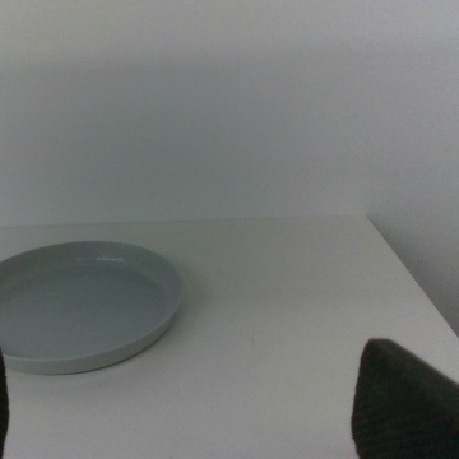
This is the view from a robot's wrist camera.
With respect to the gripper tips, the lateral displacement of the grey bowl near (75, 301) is 3 inches left.
